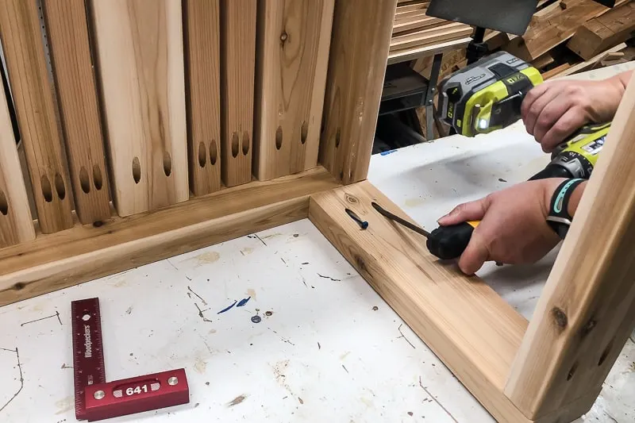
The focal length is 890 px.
Question: Find the distance between the teal bracelet at (562, 207) and the camera.
Answer: 971 mm

Question: Am I right that the teal bracelet at (562, 207) is wider than 9 mm? (yes/no)
Answer: yes

